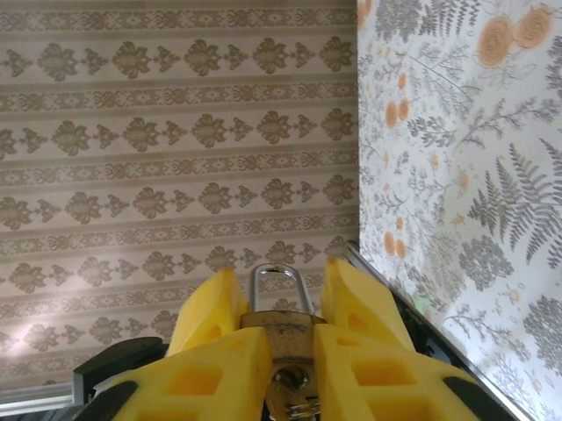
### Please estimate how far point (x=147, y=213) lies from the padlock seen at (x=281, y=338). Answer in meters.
0.691 m

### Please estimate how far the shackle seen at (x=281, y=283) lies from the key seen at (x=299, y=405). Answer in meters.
0.705 m

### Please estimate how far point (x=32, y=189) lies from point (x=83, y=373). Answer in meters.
0.506 m

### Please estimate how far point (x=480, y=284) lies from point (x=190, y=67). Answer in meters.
0.621 m

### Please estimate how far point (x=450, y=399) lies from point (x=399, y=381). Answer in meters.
0.015 m

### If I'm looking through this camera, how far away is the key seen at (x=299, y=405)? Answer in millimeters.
95 mm

